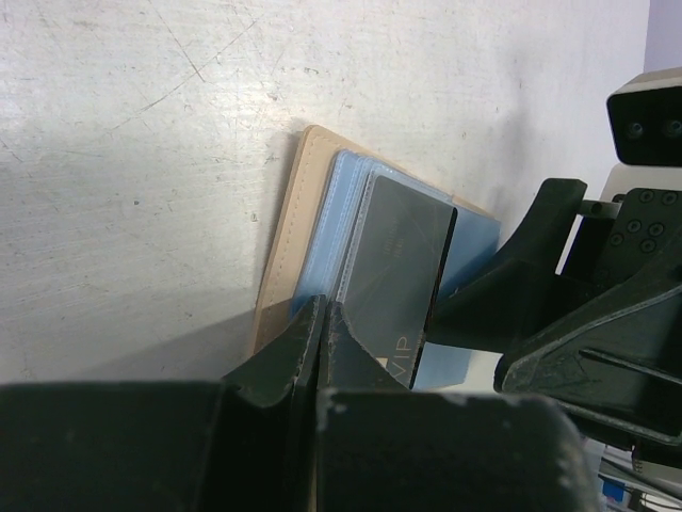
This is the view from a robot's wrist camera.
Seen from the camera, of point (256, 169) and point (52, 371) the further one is point (256, 169).
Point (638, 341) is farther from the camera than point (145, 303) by 48 mm.
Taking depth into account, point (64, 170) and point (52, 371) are 48 mm apart.
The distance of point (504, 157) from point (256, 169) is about 189 mm.
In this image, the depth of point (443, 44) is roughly 199 mm.
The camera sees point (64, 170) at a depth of 95 mm.
